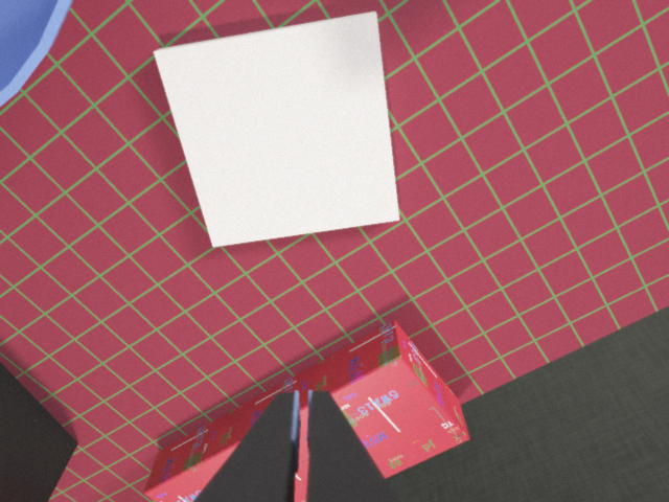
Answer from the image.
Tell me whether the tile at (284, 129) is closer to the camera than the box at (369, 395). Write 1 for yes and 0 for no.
1
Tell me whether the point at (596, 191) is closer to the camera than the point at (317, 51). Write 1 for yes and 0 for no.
0
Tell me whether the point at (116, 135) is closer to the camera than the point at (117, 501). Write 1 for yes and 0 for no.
1
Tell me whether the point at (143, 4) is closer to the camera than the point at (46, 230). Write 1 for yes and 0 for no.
1
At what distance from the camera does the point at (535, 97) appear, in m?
0.218 m, roughly.
